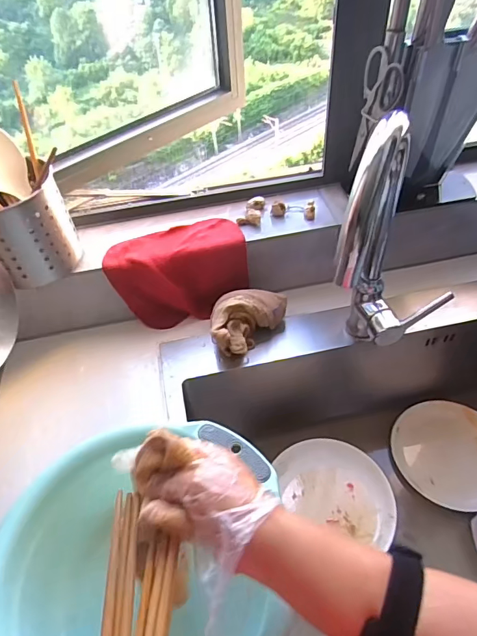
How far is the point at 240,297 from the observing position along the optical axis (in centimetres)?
62.3

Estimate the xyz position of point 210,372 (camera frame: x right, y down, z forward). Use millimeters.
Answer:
(-42, 81, 656)

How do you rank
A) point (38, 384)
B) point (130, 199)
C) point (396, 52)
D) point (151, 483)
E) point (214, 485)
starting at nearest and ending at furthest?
1. point (214, 485)
2. point (151, 483)
3. point (396, 52)
4. point (38, 384)
5. point (130, 199)

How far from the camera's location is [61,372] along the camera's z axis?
63.7 cm

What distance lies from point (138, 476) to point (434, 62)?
574mm

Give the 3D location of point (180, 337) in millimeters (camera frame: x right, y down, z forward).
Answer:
(-88, 30, 678)

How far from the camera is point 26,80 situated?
647mm

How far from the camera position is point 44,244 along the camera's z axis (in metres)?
0.568

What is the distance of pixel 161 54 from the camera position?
2.648 ft

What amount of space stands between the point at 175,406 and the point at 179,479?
250 mm

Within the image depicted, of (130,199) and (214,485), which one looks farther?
(130,199)

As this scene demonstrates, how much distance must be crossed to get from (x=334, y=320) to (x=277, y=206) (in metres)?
0.206

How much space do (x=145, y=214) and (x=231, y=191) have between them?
0.144 metres

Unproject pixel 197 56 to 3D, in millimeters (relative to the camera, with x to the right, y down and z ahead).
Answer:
(-79, -499, 848)

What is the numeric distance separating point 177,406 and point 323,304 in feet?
0.979

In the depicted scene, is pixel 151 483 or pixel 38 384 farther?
pixel 38 384

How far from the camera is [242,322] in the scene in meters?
0.631

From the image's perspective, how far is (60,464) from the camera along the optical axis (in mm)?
454

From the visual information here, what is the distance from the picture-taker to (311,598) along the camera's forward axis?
29.1 centimetres

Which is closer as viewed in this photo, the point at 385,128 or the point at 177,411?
the point at 385,128

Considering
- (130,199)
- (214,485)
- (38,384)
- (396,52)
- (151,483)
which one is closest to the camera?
(214,485)

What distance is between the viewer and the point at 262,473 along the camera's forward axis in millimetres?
420

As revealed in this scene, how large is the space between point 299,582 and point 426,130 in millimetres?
569
